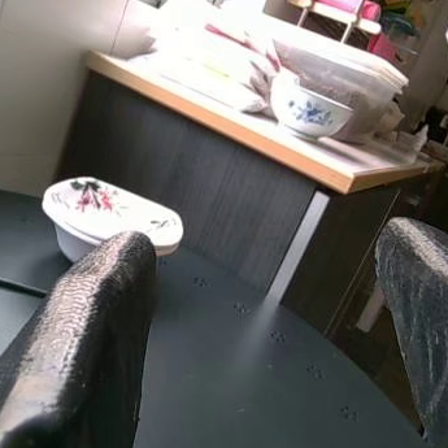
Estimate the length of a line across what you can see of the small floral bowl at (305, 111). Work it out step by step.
Physical size ≈ 10.2 cm
Endpoints: (272, 93), (338, 130)
Size in the image = √((338 - 272)² + (130 - 93)²) = 76 px
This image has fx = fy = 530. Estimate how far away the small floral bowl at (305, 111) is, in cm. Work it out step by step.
Distance from the camera = focal length × physical size / size in the image = 530 × 10.2 / 76 = 71.1 cm
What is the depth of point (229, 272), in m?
0.668
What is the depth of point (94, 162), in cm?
78.3
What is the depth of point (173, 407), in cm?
37.6
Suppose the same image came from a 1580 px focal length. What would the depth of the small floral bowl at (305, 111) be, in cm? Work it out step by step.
Distance from the camera = focal length × physical size / size in the image = 1580 × 10.2 / 76 = 212.1 cm
